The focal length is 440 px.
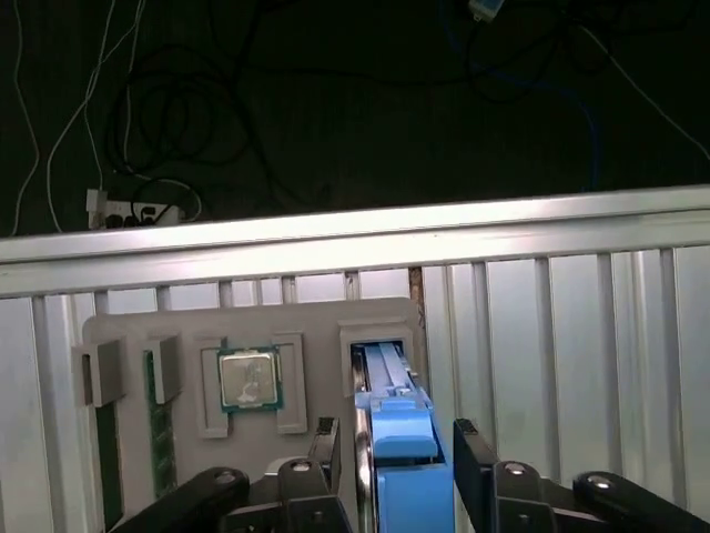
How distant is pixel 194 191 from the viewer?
109.5cm

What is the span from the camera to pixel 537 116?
110.0 centimetres

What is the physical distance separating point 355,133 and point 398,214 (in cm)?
87.6

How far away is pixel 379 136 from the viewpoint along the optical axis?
1.09 meters

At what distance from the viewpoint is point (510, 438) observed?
277 mm

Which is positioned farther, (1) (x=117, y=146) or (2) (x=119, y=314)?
(1) (x=117, y=146)

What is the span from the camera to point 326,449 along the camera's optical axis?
0.12m

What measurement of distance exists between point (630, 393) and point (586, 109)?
1043mm

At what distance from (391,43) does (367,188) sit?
14.35 inches

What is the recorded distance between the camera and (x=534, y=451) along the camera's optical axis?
27.7 cm

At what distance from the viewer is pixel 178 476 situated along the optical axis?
0.887ft

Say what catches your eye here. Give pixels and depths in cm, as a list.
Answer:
- grey slotted holder tray (322,318): 26.8 cm
- square silver processor chip (249,379): 25.6 cm
- disk (387,383): 16.1 cm

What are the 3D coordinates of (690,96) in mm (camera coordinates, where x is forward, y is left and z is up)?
(1106, -856, 448)

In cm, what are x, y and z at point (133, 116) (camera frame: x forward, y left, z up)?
(109.5, 55.7, 39.3)

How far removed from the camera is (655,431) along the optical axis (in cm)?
27.7

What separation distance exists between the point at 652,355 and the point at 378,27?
105.4cm
